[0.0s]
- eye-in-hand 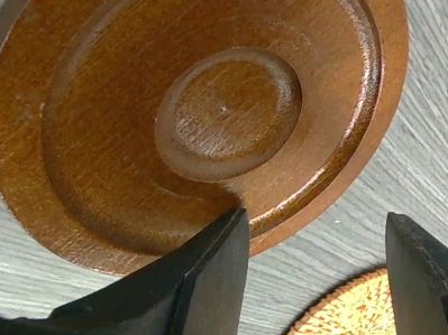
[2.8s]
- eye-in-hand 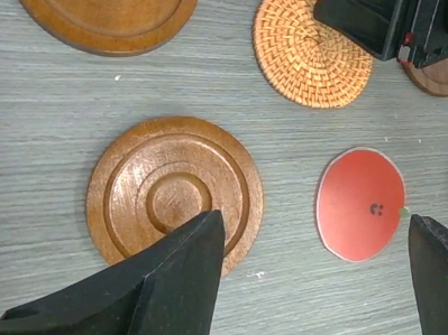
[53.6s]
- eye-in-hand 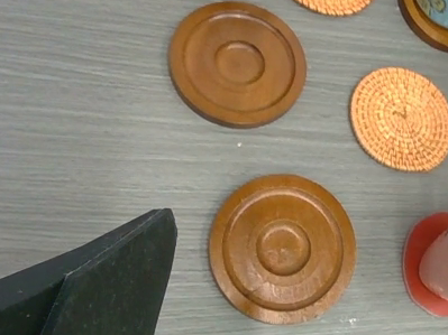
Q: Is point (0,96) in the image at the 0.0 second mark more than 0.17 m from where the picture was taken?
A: No.
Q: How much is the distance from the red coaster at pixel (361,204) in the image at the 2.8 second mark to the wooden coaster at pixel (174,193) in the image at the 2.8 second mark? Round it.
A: It's about 0.14 m.
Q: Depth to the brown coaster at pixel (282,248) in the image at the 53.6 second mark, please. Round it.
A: Depth: 0.36 m.
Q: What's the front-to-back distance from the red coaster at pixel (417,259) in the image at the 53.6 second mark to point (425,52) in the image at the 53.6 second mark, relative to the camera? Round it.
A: Roughly 0.06 m farther from the camera.
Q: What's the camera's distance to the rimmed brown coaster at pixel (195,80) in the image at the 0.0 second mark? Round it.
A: Approximately 0.12 m.
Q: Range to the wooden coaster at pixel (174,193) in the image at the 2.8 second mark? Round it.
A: I'd estimate 0.32 m.
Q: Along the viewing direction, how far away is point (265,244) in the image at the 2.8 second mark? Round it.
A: The camera is 0.34 m from point (265,244) in the image at the 2.8 second mark.
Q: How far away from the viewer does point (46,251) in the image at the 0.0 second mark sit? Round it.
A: I'd say 0.14 m.
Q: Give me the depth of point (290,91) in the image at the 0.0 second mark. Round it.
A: The depth is 0.13 m.
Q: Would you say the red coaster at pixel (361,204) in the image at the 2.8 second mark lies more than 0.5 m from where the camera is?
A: No.
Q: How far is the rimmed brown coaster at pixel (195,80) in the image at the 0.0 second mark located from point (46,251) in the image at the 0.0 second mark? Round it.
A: They're about 0.06 m apart.
